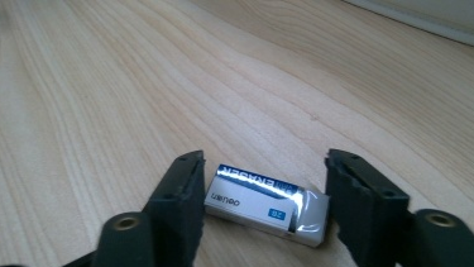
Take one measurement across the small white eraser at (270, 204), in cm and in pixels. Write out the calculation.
Physical span ~ 3.8 cm
Edge pixels: (209, 185), (326, 222)
Span in the image = sqrt((326 - 209)**2 + (222 - 185)**2) = 123 px
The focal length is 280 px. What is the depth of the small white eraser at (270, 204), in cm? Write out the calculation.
Depth = focal length * physical span / span in the image = 280 * 3.8 / 123 = 8.7 cm
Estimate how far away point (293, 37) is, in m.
0.16
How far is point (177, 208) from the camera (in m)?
0.07
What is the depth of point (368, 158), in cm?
11.9
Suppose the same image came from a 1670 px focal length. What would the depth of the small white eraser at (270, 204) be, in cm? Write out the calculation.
Depth = focal length * physical span / span in the image = 1670 * 3.8 / 123 = 51.6 cm
